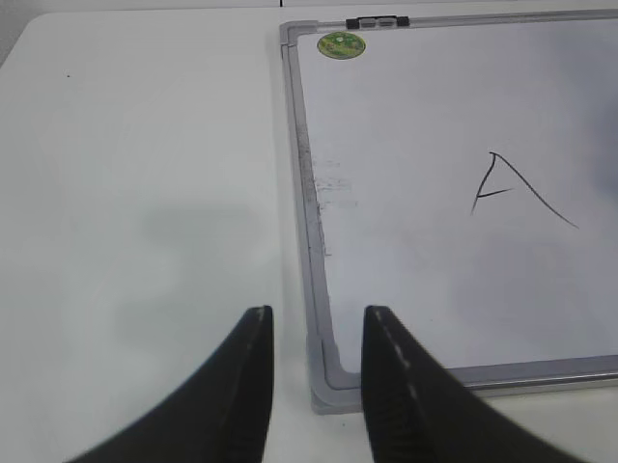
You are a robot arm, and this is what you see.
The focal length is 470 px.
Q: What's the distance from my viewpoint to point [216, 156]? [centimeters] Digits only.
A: 44.2
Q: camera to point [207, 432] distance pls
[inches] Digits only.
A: 2.7
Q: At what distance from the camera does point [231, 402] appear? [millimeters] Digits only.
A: 76
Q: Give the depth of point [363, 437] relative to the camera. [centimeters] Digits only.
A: 29.2
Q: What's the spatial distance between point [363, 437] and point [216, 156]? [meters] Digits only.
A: 0.270
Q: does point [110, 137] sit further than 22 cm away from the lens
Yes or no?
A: Yes.
